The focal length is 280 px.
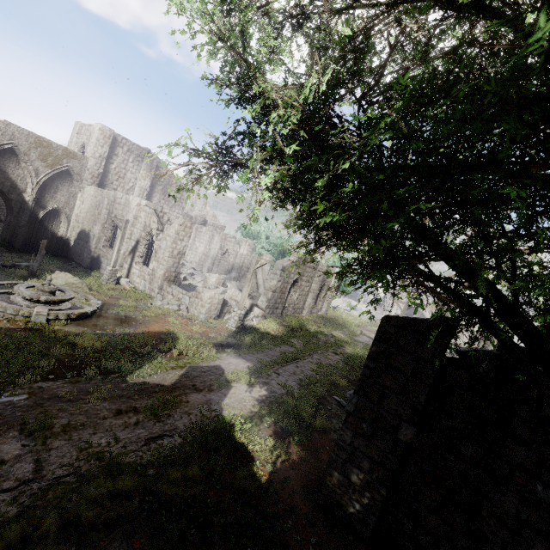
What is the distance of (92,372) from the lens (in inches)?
328

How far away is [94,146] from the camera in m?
26.4

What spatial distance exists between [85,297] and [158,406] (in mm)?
8842

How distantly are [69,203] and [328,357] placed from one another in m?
27.6

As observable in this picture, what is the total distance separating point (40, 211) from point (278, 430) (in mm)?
28541

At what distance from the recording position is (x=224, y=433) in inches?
283

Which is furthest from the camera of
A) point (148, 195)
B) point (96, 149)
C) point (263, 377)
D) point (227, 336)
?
point (148, 195)

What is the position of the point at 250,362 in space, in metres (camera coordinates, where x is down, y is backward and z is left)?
(4.00, -12.62, 1.12)

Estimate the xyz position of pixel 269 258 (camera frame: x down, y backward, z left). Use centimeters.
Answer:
(-232, -3803, 77)

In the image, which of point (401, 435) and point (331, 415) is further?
point (331, 415)

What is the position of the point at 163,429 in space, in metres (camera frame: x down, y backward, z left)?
(3.95, -7.04, 2.85)

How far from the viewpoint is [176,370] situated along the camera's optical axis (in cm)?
986

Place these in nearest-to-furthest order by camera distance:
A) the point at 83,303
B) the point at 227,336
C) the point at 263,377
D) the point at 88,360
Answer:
the point at 88,360 < the point at 263,377 < the point at 83,303 < the point at 227,336

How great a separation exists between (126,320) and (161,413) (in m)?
7.18

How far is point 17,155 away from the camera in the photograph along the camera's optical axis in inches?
874

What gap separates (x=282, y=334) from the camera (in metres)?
19.0

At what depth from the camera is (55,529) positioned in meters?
4.17

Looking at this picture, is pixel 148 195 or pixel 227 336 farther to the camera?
pixel 148 195

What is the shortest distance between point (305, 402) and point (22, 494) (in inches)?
305

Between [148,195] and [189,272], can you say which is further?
[148,195]

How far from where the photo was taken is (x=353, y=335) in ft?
85.1

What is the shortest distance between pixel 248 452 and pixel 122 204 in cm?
2261

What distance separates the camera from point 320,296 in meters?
32.0
